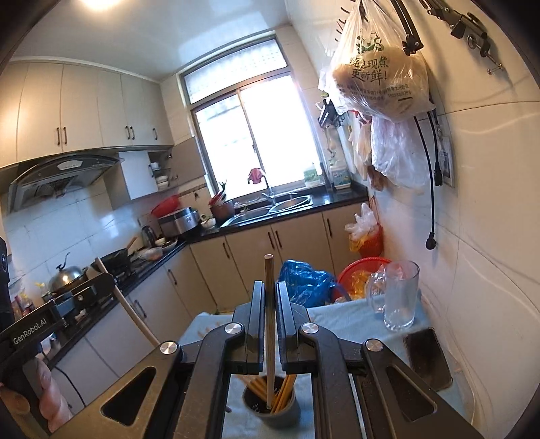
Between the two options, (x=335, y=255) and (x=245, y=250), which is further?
(x=245, y=250)

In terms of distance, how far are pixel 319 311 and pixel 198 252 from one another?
1.324 m

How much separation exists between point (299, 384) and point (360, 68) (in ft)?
2.162

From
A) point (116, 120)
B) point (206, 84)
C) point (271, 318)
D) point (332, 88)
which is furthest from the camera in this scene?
point (206, 84)

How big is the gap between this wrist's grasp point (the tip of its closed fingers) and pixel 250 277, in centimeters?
154.8

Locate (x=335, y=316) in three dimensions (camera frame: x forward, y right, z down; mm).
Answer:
(500, 183, 221)

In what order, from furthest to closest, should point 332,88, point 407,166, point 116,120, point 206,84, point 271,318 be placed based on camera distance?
point 206,84
point 116,120
point 407,166
point 332,88
point 271,318

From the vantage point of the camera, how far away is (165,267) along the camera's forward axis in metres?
1.334

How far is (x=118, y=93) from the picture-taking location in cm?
111.8

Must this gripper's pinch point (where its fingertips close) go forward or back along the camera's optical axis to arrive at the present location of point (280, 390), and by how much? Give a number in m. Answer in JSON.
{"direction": "forward", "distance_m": 0.139}

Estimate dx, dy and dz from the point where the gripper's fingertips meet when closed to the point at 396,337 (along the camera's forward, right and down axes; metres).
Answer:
(0.228, 0.291, 0.197)

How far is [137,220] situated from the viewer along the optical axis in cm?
173.6

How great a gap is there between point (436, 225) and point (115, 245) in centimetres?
205.4

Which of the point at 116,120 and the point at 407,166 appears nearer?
the point at 407,166

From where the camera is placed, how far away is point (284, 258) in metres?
1.521

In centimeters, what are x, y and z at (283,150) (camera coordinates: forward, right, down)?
(186.7, 16.5, -79.3)

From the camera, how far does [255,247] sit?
1536 mm

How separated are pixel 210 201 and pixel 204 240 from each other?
443 millimetres

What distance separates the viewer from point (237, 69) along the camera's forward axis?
1.658m

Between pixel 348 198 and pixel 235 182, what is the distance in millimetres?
1195

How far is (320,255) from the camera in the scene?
4.781 ft

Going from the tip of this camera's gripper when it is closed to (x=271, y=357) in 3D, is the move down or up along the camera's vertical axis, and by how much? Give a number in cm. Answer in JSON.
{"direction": "down", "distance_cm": 4.2}

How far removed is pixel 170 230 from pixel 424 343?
5.759 feet

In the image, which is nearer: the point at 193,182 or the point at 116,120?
the point at 116,120

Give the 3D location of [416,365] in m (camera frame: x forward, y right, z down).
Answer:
(0.261, 0.294, 0.258)

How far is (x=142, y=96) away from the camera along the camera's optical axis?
1422 millimetres

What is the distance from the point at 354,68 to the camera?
29.9 centimetres
